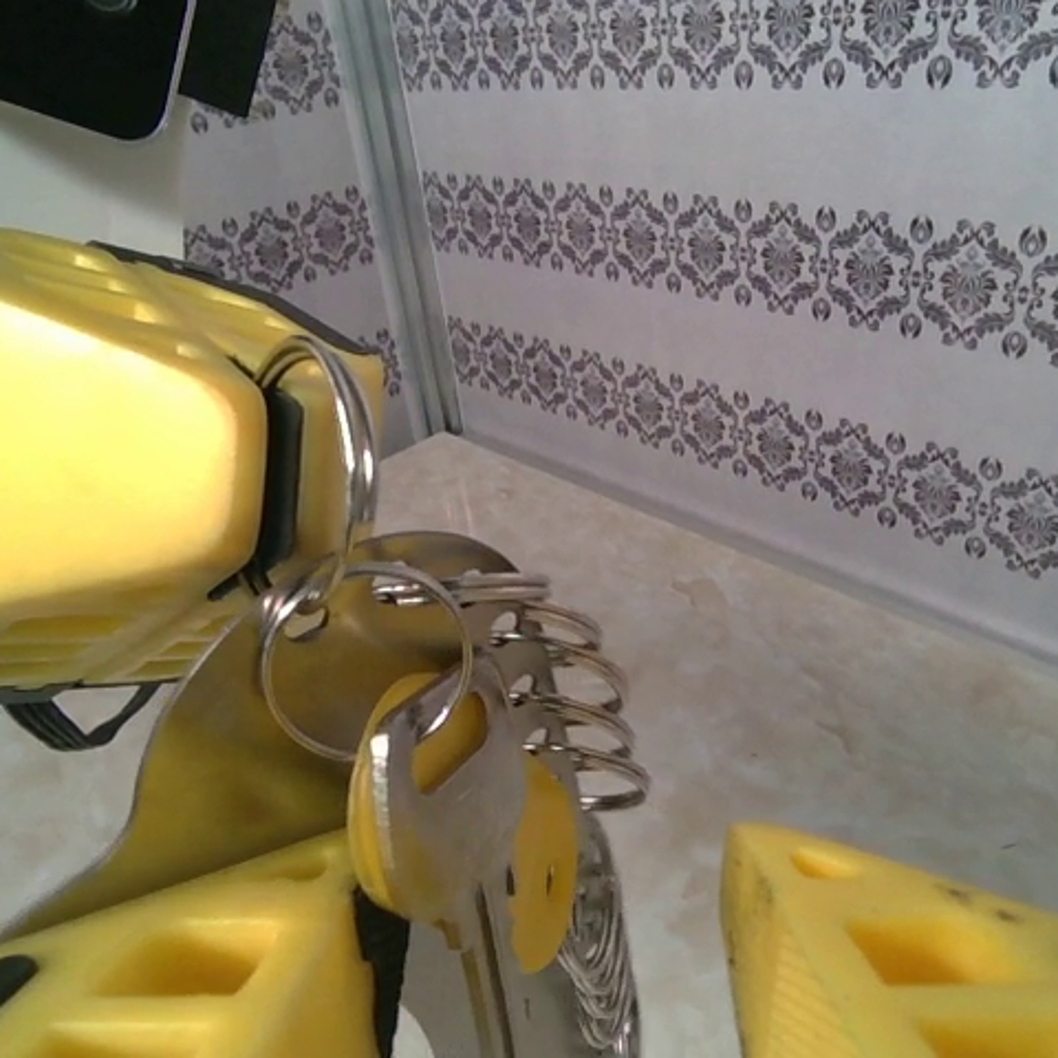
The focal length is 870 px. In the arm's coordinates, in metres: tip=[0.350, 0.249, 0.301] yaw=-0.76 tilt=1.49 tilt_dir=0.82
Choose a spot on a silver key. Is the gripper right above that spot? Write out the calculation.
Silver key: at (430, 865)
Spot straight below the gripper: (564, 865)
Error right in the picture: about -0.010 m
Error up in the picture: about -0.015 m
Picture right, in the arm's axes = (cos(yaw), sin(yaw)) = (cos(-0.76), sin(-0.76)) = (0.725, -0.689)
Picture up, in the arm's axes = (-sin(yaw), cos(yaw)) = (0.689, 0.725)
Move = error right * picture right + error up * picture up = -0.010 * (0.725, -0.689) + (-0.015) * (0.689, 0.725) = (-0.018, -0.004) m
New position = tip + move = (0.350, 0.249) + (-0.018, -0.004) = (0.332, 0.245) m
Length of the move = sqrt((-0.018)^2 + (-0.004)^2) = 0.018 m
Lined up (within 0.02 m)? 0.018 < 0.02, so yes
